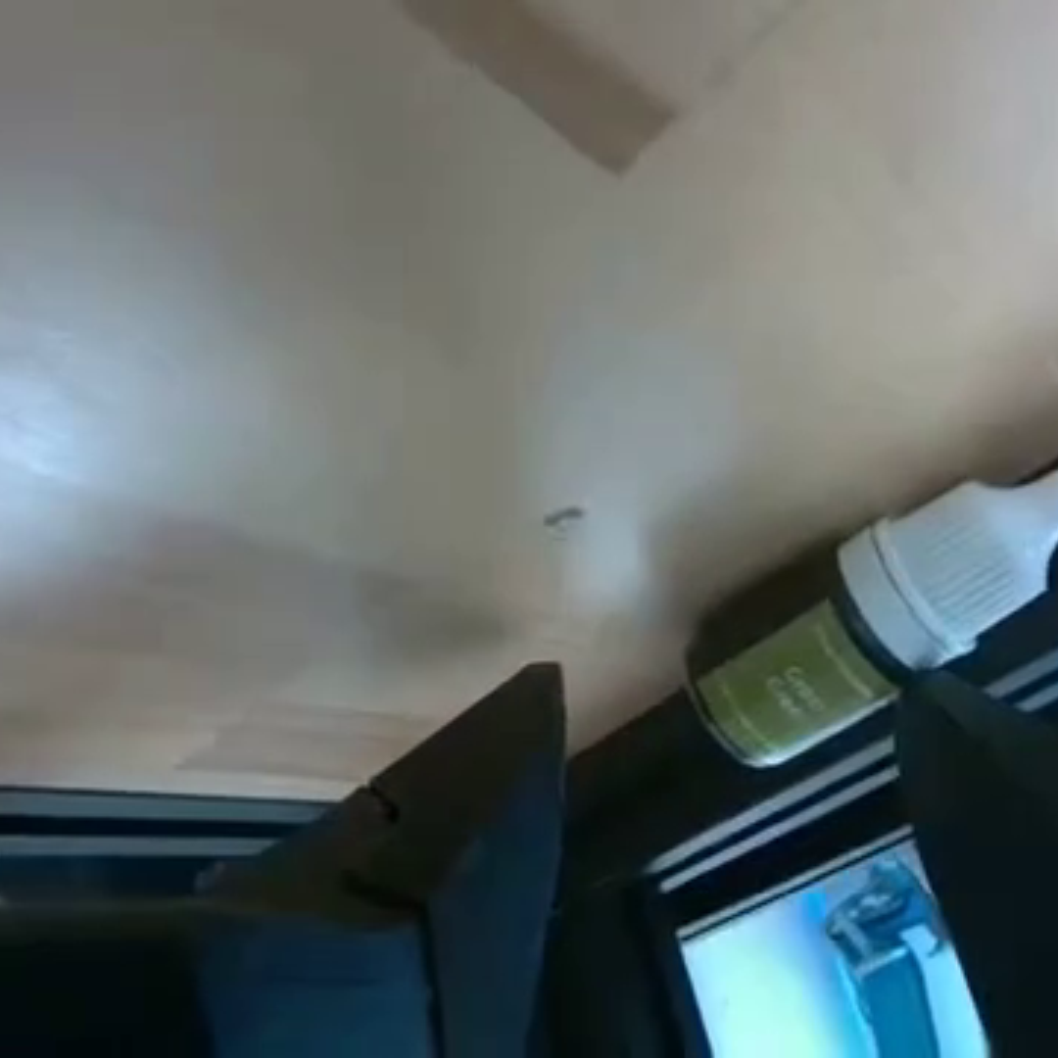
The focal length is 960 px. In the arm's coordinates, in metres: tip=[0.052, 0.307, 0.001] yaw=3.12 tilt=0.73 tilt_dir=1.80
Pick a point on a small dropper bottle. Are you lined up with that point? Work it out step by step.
Small dropper bottle: at (874, 636)
Where the gripper would land, going straight down: (728, 680)
Offset right in the image ≈ 0.016 m
Offset up in the image ≈ 0.007 m
Image right, in the arm's axes = (cos(yaw), sin(yaw)) = (cos(3.12), sin(3.12)) = (-1.000, 0.022)
Image up, in the arm's axes = (-sin(yaw), cos(yaw)) = (-0.022, -1.000)
Move = offset right · image right + offset up · image up = 0.016 · (-1.000, 0.022) + 0.007 · (-0.022, -1.000) = (-0.016, -0.007) m
Target = tip + move = (0.052, 0.307) + (-0.016, -0.007) = (0.036, 0.300) m
Distance to move = √((-0.016)² + (-0.007)²) = 0.017 m
Lined up (within 0.02 m)? 0.017 < 0.02, so yes
